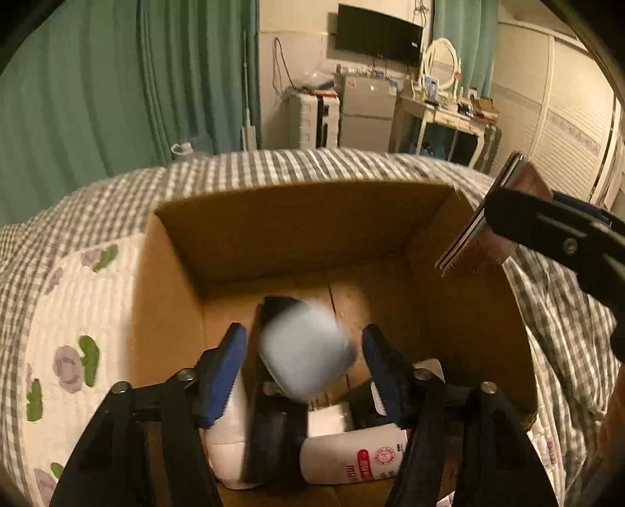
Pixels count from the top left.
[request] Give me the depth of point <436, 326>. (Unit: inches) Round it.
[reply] ~8 in
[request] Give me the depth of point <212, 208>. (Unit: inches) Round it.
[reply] ~5 in
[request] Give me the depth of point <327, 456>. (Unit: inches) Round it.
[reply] ~4 in
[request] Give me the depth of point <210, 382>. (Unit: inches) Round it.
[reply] ~3 in
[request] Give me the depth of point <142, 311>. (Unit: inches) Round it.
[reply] ~4 in
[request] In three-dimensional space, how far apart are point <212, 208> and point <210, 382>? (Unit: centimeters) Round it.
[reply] ~10 cm
